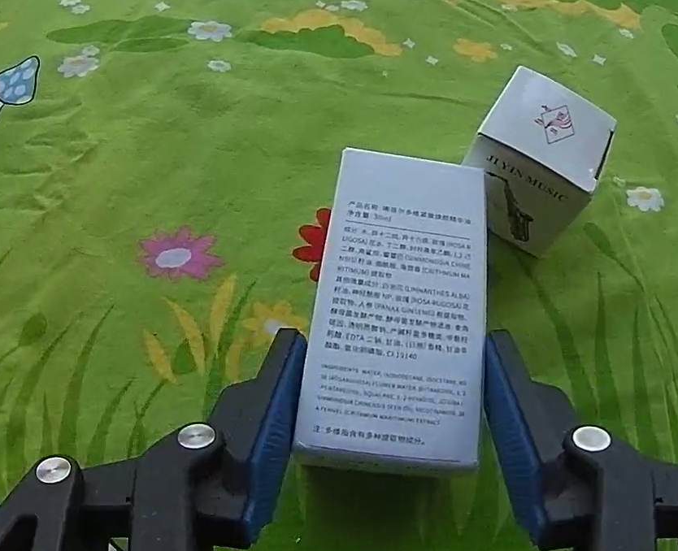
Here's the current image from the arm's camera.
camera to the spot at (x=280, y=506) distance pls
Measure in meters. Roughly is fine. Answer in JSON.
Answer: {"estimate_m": 0.13}
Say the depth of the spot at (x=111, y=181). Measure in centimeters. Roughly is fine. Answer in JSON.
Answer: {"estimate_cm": 17}
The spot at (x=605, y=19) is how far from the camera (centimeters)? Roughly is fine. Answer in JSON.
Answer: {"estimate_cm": 24}
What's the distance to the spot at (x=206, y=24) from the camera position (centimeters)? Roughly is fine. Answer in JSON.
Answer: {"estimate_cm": 21}
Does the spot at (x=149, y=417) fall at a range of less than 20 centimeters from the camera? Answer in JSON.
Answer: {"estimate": true}
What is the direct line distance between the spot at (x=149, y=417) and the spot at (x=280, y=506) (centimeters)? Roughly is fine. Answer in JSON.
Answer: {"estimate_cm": 4}
